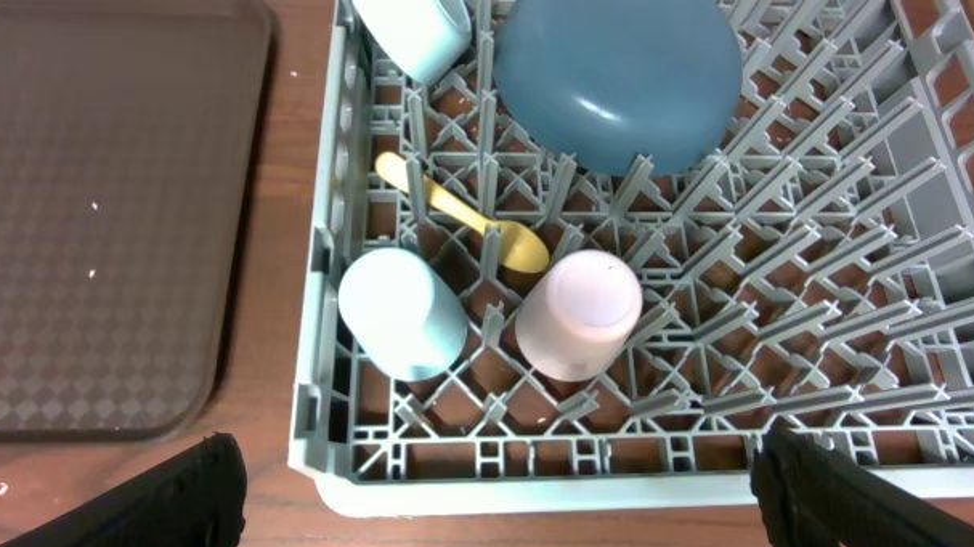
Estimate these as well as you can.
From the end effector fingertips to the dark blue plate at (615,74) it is 33.7 cm.
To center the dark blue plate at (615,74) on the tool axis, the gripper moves 8.6 cm to the right and 5.5 cm up.
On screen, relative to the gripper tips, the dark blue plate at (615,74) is higher.
